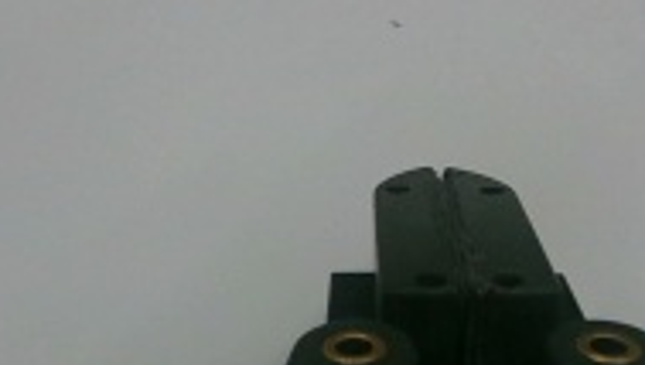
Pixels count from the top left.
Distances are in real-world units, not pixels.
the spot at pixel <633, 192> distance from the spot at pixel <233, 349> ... 0.090 m.
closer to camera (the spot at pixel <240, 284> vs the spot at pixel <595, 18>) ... The spot at pixel <240, 284>.
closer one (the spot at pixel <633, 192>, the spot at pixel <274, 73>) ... The spot at pixel <633, 192>.
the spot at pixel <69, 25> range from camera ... 0.212 m.
